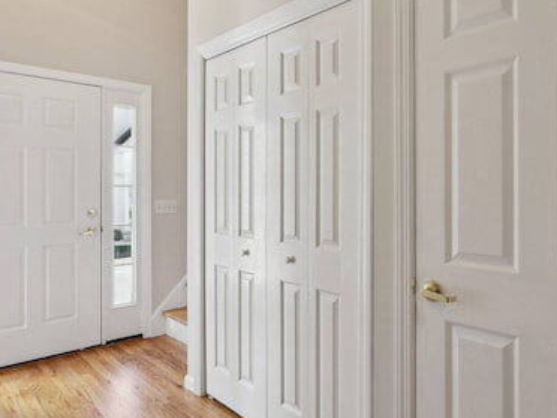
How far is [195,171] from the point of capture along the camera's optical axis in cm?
263

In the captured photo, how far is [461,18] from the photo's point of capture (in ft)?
4.18

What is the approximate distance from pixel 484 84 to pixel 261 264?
1.35 m

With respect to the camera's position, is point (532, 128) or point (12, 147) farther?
point (12, 147)

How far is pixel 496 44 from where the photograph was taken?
1200 millimetres

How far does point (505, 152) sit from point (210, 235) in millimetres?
1760

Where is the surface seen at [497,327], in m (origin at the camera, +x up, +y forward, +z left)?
(-0.33, 1.23, -0.62)

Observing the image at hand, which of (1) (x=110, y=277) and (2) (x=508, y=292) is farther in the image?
(1) (x=110, y=277)

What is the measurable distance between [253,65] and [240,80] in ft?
0.45

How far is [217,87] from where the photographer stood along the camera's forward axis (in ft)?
8.21

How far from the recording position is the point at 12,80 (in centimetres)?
310

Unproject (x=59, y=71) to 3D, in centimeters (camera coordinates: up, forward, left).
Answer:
(102, 325, 160)

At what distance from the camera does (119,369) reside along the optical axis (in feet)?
10.2

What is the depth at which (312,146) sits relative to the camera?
6.24 feet

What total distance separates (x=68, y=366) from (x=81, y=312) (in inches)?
16.0

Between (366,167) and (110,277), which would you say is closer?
(366,167)

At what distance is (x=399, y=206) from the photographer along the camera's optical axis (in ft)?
4.77

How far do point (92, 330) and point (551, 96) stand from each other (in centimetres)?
343

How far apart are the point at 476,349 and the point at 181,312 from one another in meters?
2.94

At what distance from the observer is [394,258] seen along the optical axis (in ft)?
4.88

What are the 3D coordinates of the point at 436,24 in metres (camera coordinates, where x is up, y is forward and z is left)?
(0.58, 1.34, -0.50)

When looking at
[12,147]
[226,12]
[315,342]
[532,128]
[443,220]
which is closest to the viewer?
[532,128]

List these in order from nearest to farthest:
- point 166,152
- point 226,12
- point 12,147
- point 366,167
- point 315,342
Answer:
1. point 366,167
2. point 315,342
3. point 226,12
4. point 12,147
5. point 166,152
